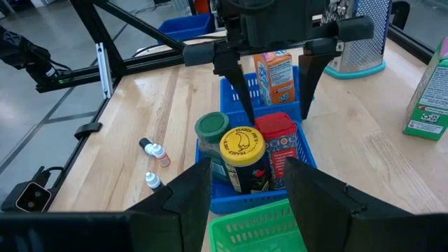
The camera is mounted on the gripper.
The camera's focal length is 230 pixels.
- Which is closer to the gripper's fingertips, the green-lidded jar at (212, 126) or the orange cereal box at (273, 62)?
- The green-lidded jar
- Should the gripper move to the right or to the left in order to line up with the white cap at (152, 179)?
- Left
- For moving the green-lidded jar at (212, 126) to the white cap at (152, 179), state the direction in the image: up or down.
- Down
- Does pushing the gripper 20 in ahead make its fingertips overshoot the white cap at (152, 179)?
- Yes
